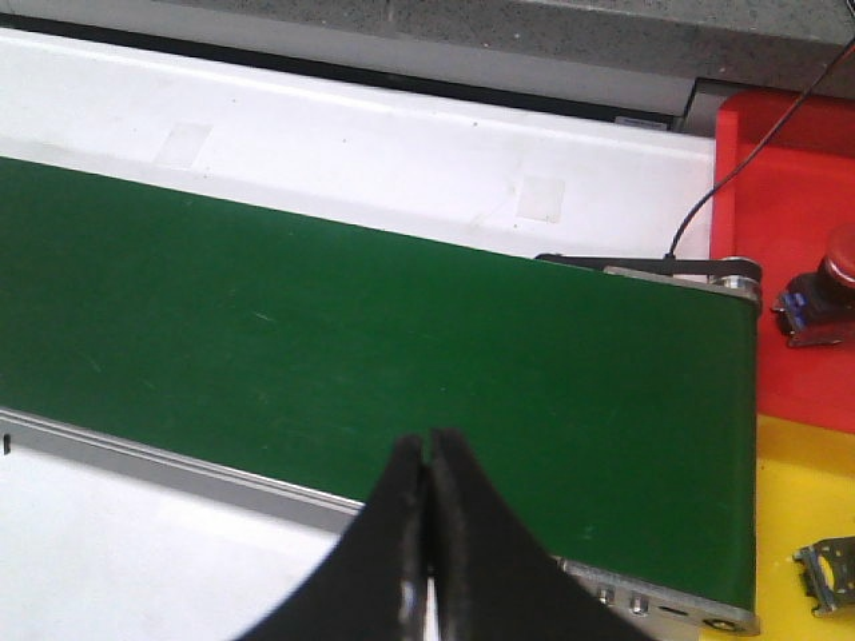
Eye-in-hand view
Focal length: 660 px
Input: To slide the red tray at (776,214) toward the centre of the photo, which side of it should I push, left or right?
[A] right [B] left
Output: [A] right
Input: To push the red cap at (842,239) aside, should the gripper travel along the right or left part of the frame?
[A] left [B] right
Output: [B] right
